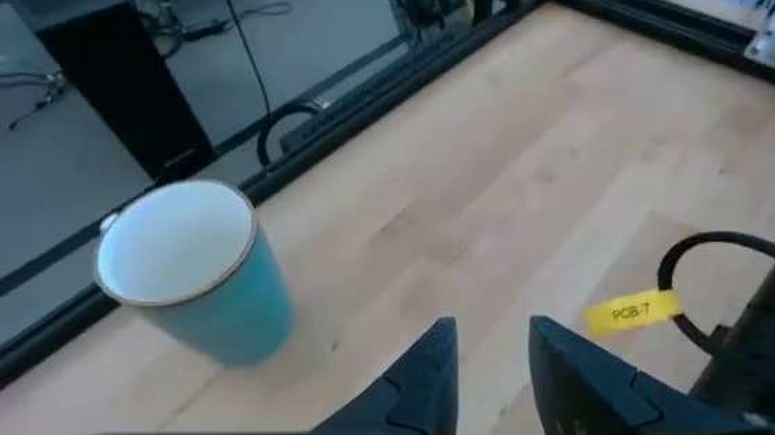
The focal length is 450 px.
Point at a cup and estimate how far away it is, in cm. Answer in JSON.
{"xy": [186, 267], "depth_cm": 24.9}
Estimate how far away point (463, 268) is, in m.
0.39
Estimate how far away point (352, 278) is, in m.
0.38
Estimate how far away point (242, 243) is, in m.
0.26
